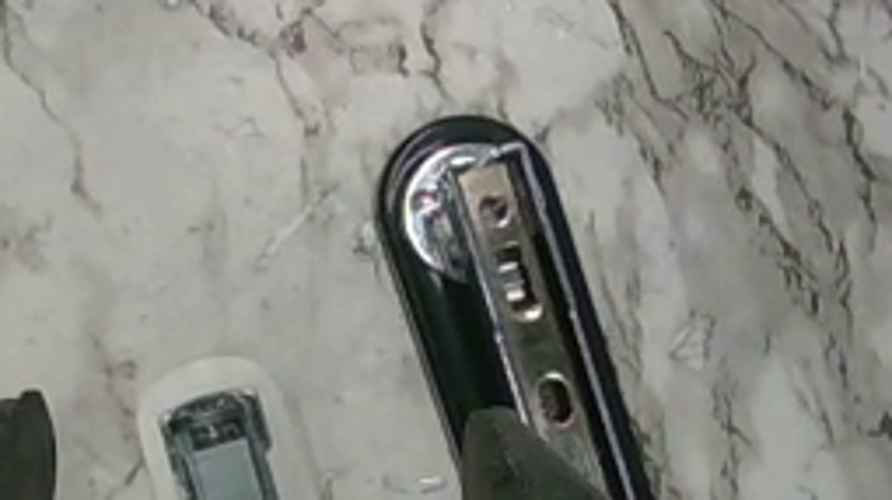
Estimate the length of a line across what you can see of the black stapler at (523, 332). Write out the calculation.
Actual span ≈ 3.7 cm
Edge pixels: (424, 365), (596, 308)
Span in pixels = √((596 - 424)² + (365 - 308)²) = 181 px
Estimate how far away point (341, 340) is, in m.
0.282
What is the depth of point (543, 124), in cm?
28.8
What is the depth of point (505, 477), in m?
0.120
